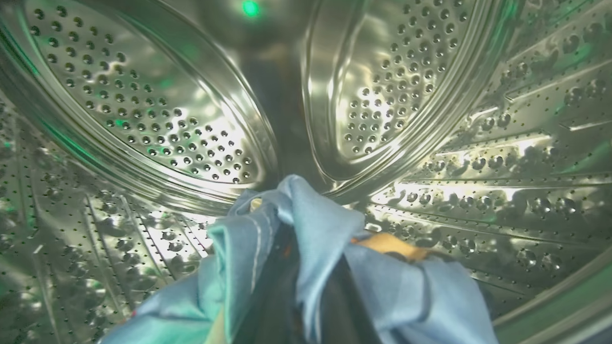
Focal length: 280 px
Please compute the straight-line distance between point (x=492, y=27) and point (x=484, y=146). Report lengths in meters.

Close to 0.120 meters.

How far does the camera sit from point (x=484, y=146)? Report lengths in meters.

Approximately 0.275 meters.

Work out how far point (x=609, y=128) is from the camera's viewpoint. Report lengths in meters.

About 0.176 meters from the camera.

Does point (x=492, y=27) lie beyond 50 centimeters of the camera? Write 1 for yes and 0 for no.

0

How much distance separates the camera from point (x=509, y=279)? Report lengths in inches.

Depth: 8.1 inches.

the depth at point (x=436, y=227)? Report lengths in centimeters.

Close to 28.1 centimeters.

